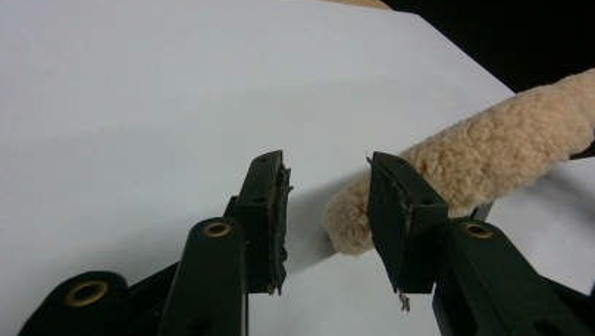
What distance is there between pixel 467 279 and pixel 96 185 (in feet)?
0.560

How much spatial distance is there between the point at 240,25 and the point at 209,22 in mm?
34

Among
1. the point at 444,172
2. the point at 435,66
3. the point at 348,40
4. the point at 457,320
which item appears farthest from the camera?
the point at 435,66

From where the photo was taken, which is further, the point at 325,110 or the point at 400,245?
the point at 325,110

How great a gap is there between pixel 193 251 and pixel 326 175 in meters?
0.175

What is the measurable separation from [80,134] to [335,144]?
17.5cm

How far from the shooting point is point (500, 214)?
28.7cm

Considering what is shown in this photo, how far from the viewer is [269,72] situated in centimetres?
29.4

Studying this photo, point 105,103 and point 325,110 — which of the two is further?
point 325,110

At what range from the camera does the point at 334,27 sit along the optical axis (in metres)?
0.430

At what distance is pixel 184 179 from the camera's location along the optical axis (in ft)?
0.608

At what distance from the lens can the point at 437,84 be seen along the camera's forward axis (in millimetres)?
438

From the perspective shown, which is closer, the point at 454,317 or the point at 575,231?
the point at 454,317

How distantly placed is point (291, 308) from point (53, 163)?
0.466ft

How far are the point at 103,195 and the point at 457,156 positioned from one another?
0.166 m

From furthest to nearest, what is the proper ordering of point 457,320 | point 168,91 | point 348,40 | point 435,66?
1. point 435,66
2. point 348,40
3. point 168,91
4. point 457,320

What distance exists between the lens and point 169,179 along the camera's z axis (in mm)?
182

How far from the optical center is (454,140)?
0.126 m

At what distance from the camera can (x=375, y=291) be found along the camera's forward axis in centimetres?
18.6

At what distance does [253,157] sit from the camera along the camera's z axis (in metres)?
0.217

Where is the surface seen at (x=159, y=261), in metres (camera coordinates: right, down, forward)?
(-0.066, 0.045, 0.151)

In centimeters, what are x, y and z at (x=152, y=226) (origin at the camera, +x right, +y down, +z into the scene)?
(-7.3, 3.0, 16.1)

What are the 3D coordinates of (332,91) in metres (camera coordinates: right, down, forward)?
(0.035, -0.075, 0.315)
